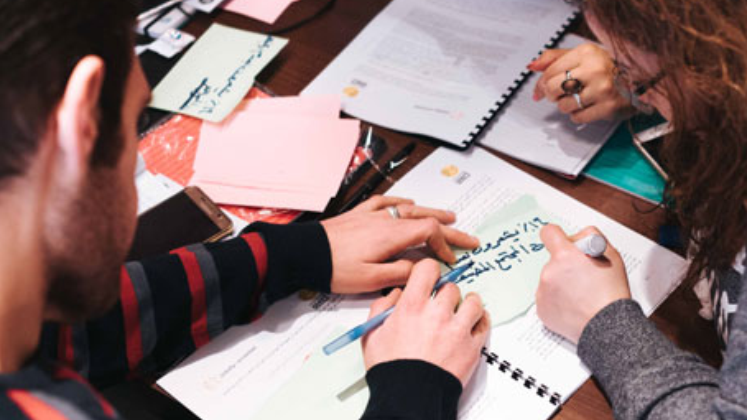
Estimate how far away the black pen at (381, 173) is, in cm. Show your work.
Edges: (337, 213), (410, 140)
Actual span across the line of sight ~ 13.3 cm
Span in the image = sqrt((410 - 337)**2 + (213 - 140)**2) = 103 px
Focal length ~ 1020 px
Depth = focal length * actual span / span in the image = 1020 * 13.3 / 103 = 131.7 cm
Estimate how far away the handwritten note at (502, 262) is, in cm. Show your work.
Edges: (545, 212), (464, 293)
Actual span across the line of sight ~ 13.6 cm
Span in the image = sqrt((545 - 464)**2 + (293 - 212)**2) = 115 px
Depth = focal length * actual span / span in the image = 1020 * 13.6 / 115 = 120.6 cm
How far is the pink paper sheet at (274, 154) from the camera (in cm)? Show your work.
Edges: (194, 152), (355, 152)
Actual span across the line of sight ~ 21.0 cm
Span in the image = 355 - 194 = 161 px
Depth = focal length * actual span / span in the image = 1020 * 21.0 / 161 = 133.0 cm
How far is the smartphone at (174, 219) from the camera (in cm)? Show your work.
Edges: (129, 251), (233, 223)
Actual span across the line of sight ~ 13.4 cm
Span in the image = sqrt((233 - 129)**2 + (251 - 223)**2) = 108 px
Depth = focal length * actual span / span in the image = 1020 * 13.4 / 108 = 126.6 cm
